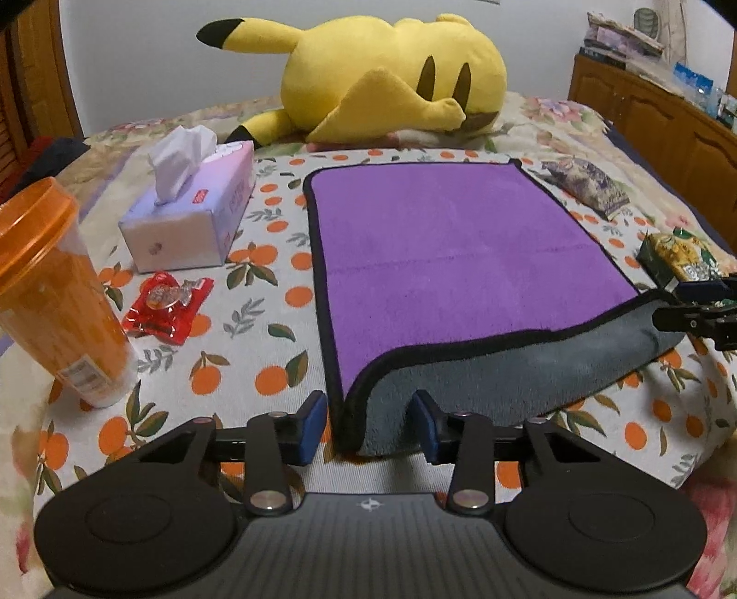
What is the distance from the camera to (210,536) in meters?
0.045

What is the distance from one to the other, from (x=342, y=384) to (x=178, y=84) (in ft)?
5.462

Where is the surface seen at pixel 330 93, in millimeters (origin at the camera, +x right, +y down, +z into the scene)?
(-60, -325, 414)

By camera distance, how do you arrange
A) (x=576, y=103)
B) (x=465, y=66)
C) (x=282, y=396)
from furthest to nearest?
(x=576, y=103)
(x=465, y=66)
(x=282, y=396)

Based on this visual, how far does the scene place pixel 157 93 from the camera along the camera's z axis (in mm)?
1090

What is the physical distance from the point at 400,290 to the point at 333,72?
0.373 meters

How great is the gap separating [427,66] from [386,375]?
507mm

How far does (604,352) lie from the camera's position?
0.198 metres

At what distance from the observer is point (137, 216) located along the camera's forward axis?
8.64 inches

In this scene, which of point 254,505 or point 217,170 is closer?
point 254,505

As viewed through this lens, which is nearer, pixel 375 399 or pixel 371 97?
pixel 375 399

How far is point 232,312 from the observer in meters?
0.231

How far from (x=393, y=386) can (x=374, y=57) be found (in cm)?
48.2

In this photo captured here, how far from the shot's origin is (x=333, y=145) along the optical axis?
47.3 centimetres

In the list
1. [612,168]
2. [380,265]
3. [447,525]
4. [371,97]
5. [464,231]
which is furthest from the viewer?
[612,168]

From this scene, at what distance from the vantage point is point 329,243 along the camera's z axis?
27.9 centimetres

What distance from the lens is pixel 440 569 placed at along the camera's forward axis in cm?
4.2

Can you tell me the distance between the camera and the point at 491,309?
0.237m

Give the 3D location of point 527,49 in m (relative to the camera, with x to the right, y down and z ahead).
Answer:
(0.781, -1.358, 1.187)

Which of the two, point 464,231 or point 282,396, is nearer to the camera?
point 282,396

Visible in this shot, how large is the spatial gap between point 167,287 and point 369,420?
0.186 metres

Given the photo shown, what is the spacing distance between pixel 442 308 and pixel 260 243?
6.48 inches

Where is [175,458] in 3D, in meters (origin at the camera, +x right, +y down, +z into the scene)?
(-0.056, 0.039, 0.080)
